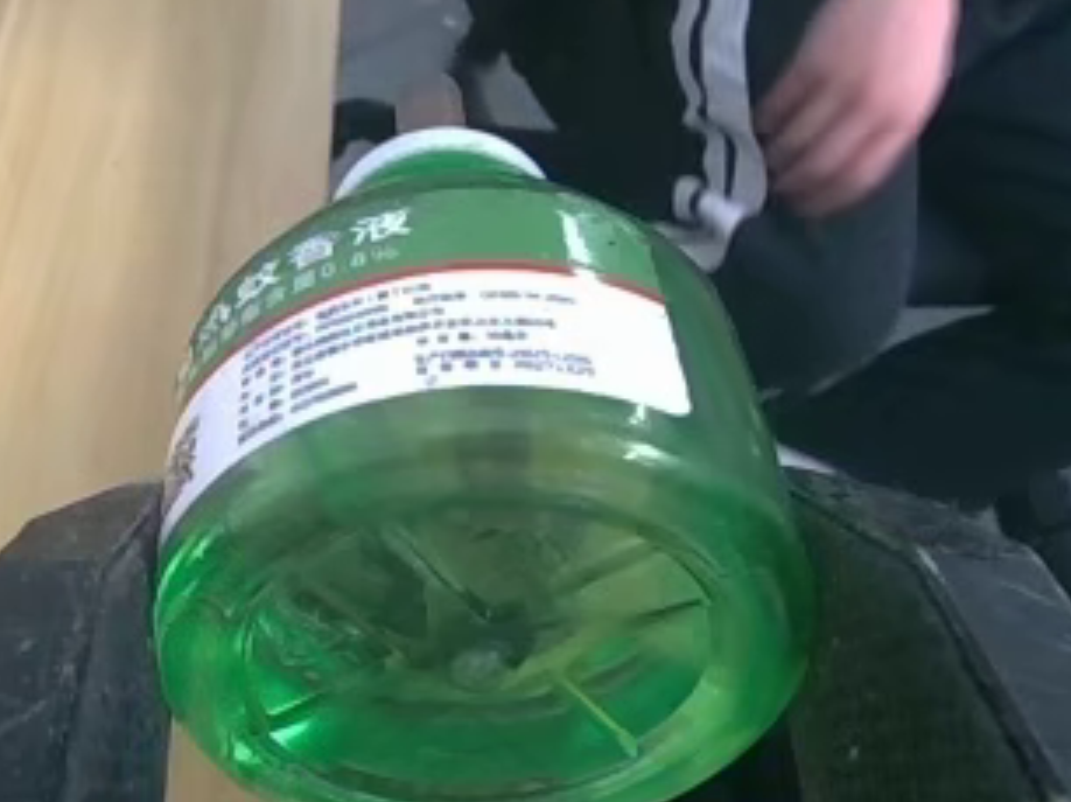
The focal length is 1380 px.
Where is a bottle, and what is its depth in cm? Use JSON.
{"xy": [484, 579], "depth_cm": 8.8}
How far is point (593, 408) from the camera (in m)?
0.08
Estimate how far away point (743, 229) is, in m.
0.86
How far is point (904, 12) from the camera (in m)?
0.76
